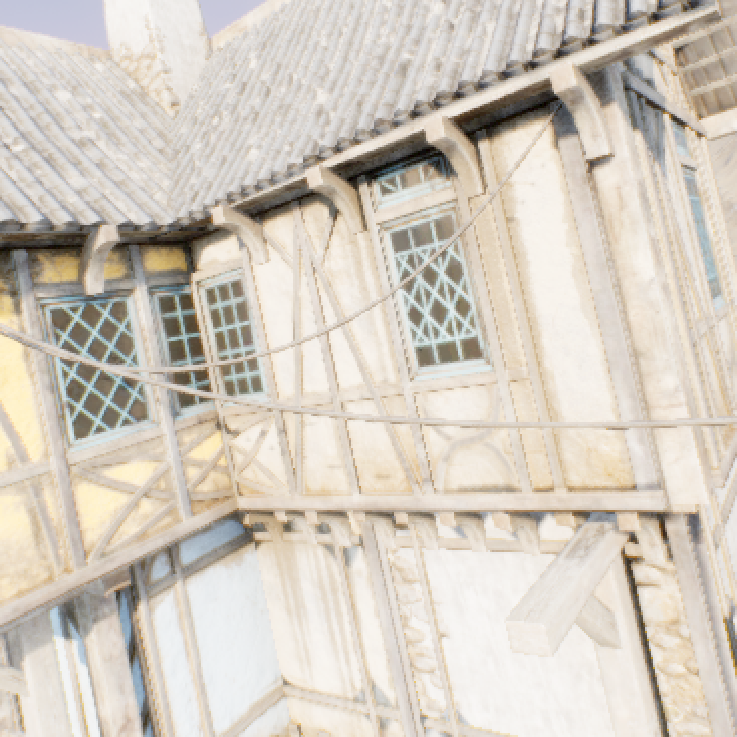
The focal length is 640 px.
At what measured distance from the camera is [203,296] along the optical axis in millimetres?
6802

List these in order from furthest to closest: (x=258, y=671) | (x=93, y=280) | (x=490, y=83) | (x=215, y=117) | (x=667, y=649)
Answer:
(x=258, y=671) > (x=215, y=117) > (x=93, y=280) > (x=667, y=649) > (x=490, y=83)

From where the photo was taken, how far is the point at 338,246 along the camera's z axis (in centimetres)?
562

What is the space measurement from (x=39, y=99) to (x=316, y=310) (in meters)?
4.09

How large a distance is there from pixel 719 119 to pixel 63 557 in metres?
8.27

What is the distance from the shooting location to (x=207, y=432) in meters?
6.82

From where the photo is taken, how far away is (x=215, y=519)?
676 centimetres

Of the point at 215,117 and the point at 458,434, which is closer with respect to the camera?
the point at 458,434

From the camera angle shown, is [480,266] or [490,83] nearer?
[490,83]

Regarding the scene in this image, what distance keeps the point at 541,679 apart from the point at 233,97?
6656 millimetres

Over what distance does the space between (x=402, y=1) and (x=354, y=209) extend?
88.5 inches

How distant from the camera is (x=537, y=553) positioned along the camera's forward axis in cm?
565

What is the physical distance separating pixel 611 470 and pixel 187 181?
16.2 ft

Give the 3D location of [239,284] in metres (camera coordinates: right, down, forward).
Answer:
(-1.28, -0.88, 6.45)

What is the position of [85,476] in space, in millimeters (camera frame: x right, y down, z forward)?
(-2427, 894, 5782)

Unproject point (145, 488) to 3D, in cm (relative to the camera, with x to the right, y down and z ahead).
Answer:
(-205, 107, 621)

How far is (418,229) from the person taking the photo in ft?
16.7

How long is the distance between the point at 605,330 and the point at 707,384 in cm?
106

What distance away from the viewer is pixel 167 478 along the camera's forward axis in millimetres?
6431

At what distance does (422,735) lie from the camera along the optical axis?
6.86 m

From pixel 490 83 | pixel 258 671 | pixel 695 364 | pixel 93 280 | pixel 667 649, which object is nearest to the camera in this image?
pixel 490 83

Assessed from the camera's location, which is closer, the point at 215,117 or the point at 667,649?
the point at 667,649

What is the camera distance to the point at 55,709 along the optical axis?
6033 millimetres
